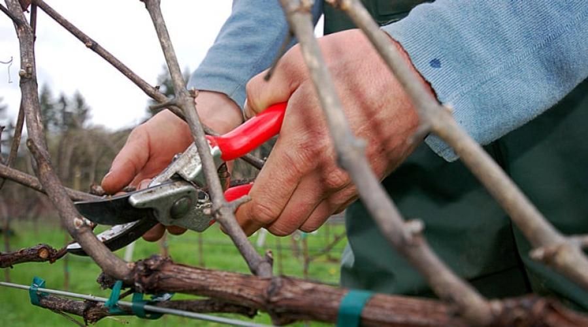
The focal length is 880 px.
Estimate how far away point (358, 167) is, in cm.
31.1
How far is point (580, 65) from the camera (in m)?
0.464
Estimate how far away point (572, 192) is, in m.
0.533
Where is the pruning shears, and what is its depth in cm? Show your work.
Location: (179, 187)
Endpoints: (69, 252), (285, 110)
Span in pixels = √((285 − 69)² + (252 − 110)²) = 258 px
Real span ≈ 15.0 cm
Depth = focal length × real span / span in pixels = 880 × 15.0 / 258 = 51.2 cm
